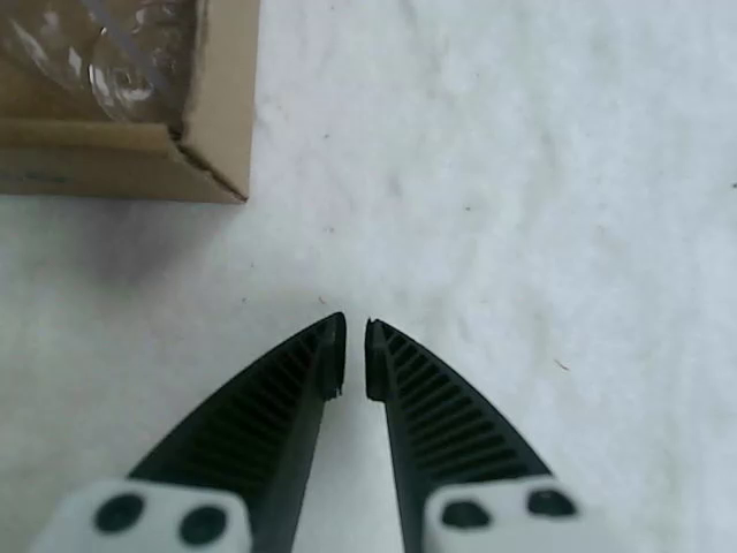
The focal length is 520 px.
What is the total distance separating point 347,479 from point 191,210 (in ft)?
0.362

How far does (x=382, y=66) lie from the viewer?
198 millimetres

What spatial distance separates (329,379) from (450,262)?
81 millimetres

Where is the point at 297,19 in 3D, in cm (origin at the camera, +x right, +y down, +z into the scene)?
(-3.1, -9.8, 19.8)

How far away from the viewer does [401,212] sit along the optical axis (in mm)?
193

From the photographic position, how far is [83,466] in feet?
0.574

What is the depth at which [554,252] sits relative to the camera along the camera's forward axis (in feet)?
0.643

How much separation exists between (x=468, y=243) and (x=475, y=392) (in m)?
0.092

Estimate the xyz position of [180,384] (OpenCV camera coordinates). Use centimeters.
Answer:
(-6.9, 3.7, 18.0)

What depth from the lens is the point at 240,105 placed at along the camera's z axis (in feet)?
0.551

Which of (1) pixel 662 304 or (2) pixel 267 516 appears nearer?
(2) pixel 267 516

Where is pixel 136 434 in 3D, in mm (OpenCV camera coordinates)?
(-83, 54, 177)

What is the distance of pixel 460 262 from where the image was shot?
0.193 metres

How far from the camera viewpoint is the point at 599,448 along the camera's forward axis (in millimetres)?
190

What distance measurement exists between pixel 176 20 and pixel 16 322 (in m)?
0.115

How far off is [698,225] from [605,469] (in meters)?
0.099

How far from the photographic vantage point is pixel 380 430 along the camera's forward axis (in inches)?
7.20

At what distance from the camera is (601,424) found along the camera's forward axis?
0.625ft

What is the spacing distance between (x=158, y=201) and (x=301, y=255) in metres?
0.055

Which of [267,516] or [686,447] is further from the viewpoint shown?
[686,447]
